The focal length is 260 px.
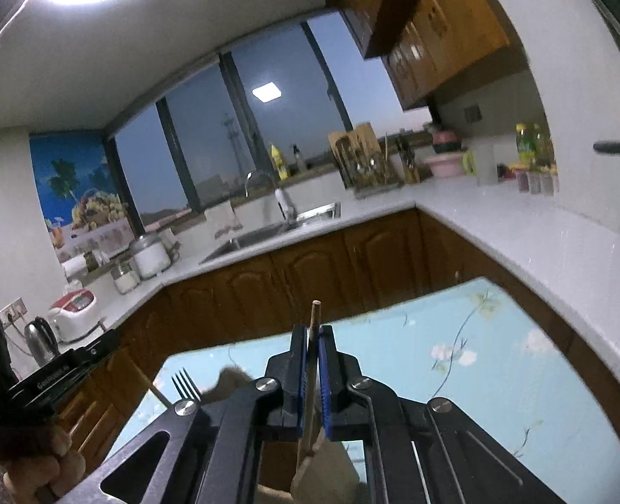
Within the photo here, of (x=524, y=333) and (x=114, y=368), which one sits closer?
(x=524, y=333)

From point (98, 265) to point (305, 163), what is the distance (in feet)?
5.35

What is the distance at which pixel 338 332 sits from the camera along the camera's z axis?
0.48 metres

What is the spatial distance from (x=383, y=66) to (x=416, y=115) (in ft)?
1.39

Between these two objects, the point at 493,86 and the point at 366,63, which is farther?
the point at 366,63

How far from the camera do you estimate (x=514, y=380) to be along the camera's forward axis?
22.9 centimetres

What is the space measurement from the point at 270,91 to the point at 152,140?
42.86 inches

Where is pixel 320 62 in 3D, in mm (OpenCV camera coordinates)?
(79, -1358, 1530)

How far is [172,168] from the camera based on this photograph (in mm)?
1873

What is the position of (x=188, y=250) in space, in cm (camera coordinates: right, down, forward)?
(-93.8, -2.0, 188.6)

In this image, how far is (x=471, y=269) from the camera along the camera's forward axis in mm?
630

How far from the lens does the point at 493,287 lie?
41.2 centimetres

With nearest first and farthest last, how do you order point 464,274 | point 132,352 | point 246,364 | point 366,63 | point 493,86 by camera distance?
1. point 246,364
2. point 464,274
3. point 493,86
4. point 132,352
5. point 366,63

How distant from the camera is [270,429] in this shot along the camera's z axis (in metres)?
0.06

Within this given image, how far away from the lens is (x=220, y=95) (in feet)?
5.50

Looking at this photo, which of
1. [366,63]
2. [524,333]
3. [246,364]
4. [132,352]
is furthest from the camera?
[366,63]

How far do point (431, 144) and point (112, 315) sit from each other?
209.7 cm

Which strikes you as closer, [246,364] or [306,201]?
[246,364]

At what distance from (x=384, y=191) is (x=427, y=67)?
2.471 feet

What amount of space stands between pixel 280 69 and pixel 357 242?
143.1cm

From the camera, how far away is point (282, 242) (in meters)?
1.20

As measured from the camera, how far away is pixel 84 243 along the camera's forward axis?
141.7 centimetres

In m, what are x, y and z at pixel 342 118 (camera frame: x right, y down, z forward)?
(0.222, -0.928, 1.651)
